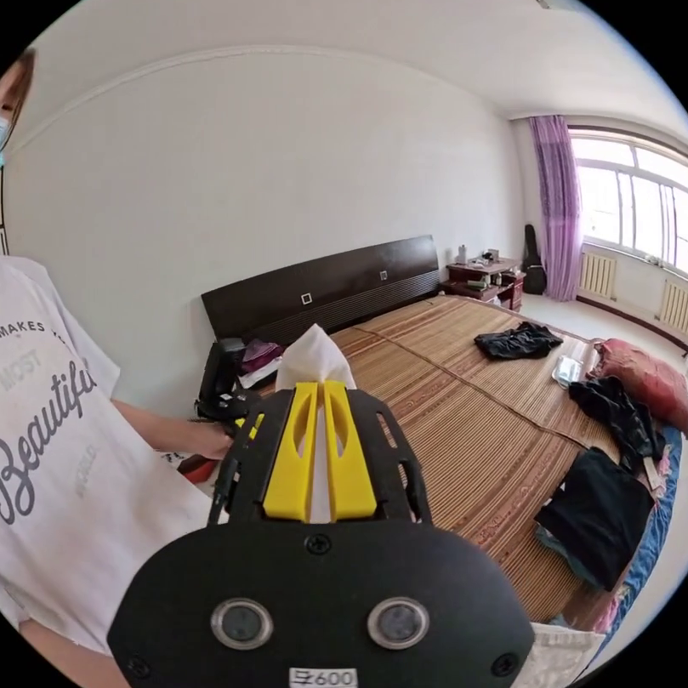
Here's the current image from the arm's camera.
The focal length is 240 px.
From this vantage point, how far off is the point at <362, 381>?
1.43 m.
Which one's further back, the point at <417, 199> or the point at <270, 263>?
The point at <417, 199>.
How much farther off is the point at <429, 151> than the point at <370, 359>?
0.34 m.
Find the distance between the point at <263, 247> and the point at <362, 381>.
1.25 m.
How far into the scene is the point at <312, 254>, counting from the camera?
1.90 m.
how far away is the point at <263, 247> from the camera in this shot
1.71 m.
